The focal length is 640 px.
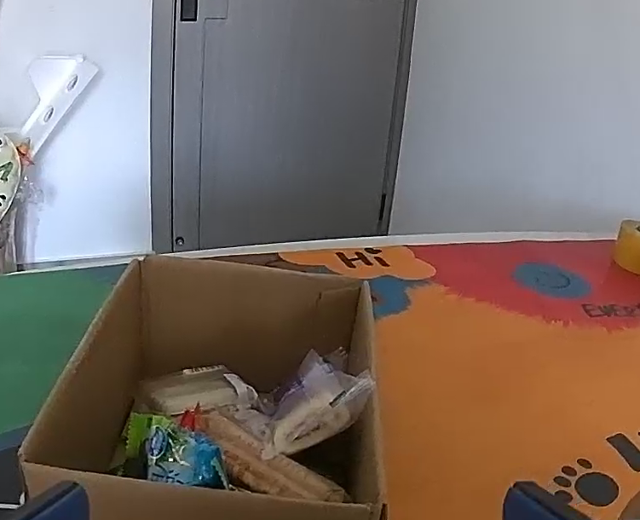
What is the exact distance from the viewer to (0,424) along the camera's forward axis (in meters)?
0.389

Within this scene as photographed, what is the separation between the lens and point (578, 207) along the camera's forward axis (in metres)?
1.418

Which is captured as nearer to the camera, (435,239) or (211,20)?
(435,239)

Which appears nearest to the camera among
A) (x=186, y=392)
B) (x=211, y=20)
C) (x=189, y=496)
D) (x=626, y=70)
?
(x=189, y=496)

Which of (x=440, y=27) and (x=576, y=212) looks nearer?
(x=576, y=212)

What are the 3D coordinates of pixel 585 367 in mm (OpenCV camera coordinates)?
(239, 92, 529)

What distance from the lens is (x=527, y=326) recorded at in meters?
0.588

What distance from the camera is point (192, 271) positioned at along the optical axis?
410 mm

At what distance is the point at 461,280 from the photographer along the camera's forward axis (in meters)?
0.671

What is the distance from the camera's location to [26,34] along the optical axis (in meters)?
1.687

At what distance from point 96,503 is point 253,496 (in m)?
0.066

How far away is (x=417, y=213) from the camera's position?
2181mm

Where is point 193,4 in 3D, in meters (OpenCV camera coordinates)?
(-0.382, -0.802, 1.841)

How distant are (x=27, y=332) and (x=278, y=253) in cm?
28.4

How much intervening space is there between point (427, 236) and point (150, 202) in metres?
1.460

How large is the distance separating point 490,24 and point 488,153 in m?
0.374

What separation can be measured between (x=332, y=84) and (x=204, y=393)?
1.876 m

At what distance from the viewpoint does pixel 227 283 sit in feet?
1.358

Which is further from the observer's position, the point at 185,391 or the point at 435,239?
the point at 435,239

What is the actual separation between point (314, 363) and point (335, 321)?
0.302 feet

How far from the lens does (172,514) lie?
233mm

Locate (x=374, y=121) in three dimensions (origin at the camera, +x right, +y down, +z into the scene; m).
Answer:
(0.194, -0.495, 2.225)

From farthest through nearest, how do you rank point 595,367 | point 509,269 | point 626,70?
point 626,70
point 509,269
point 595,367
